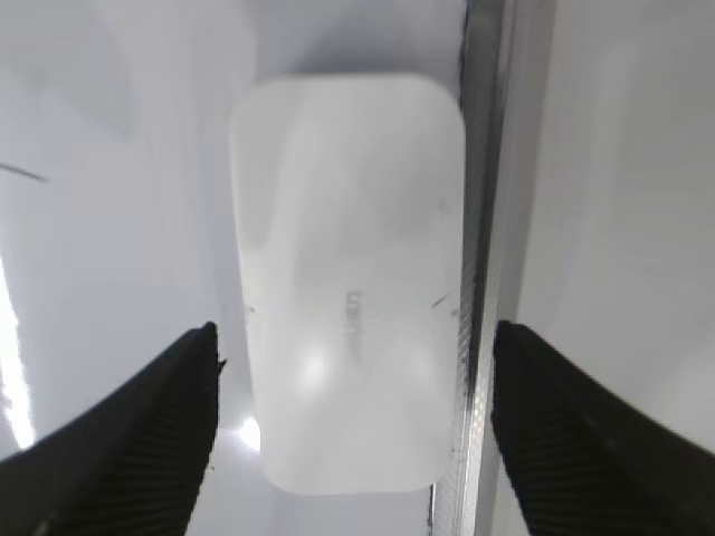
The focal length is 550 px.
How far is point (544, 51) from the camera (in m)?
0.15
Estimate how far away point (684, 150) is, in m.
0.17
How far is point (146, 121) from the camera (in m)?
0.16
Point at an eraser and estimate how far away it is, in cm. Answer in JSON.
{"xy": [348, 279], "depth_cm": 14.7}
